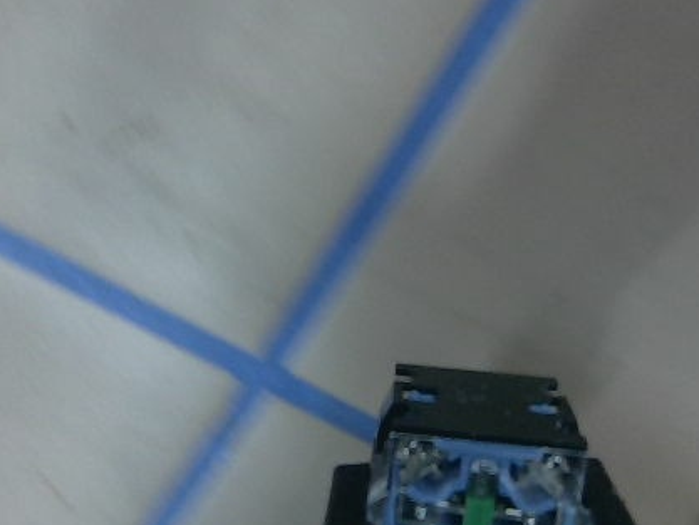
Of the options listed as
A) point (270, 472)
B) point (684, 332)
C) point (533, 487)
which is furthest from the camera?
point (270, 472)

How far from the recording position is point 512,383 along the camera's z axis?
154mm

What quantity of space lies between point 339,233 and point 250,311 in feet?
0.117

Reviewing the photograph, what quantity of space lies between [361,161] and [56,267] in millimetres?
93

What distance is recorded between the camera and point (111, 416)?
9.69 inches

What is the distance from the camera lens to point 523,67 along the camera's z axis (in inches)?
7.87

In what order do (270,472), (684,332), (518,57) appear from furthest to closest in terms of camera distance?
(270,472)
(684,332)
(518,57)

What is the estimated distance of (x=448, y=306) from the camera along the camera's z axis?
0.226 meters

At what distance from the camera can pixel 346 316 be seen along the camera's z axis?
229 millimetres

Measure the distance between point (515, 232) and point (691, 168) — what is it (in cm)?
5.1

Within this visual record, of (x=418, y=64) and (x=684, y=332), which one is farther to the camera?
(x=684, y=332)

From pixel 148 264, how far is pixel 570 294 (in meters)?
0.122

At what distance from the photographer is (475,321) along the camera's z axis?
0.227 m

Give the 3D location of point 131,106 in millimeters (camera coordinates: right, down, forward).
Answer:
(-58, -42, 211)

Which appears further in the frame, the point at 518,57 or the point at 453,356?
the point at 453,356

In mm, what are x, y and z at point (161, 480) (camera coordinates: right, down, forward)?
(-59, 69, 254)

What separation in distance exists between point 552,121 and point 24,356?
0.552 feet

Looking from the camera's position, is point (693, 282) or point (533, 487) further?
point (693, 282)

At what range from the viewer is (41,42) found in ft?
0.675

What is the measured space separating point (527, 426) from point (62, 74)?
15.1cm

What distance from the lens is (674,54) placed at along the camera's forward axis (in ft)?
0.644

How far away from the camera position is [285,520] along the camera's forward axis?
25.6cm

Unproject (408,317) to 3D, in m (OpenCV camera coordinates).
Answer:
(0.017, 0.016, 0.228)
